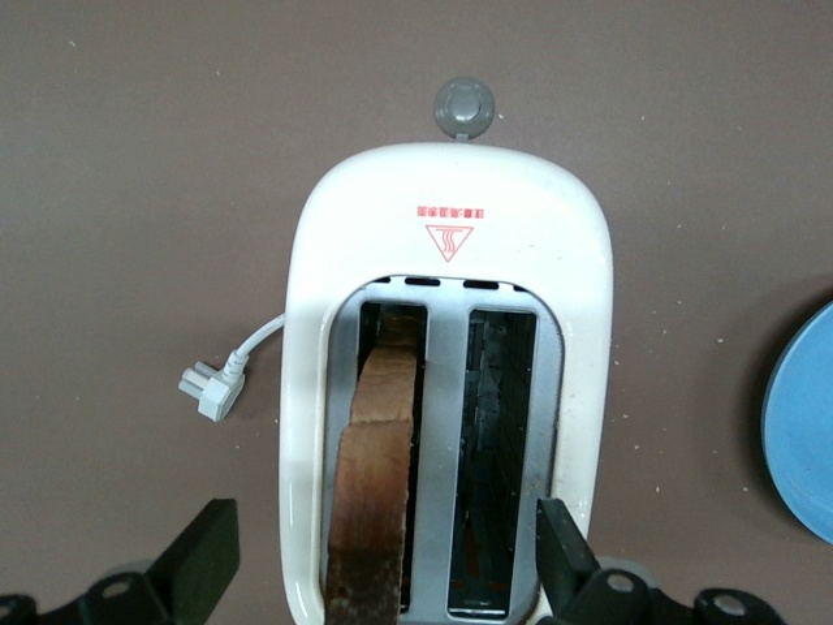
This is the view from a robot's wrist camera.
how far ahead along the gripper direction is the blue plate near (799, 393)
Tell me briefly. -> 18.1 cm in the pointing direction.
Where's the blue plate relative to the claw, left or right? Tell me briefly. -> The answer is right.
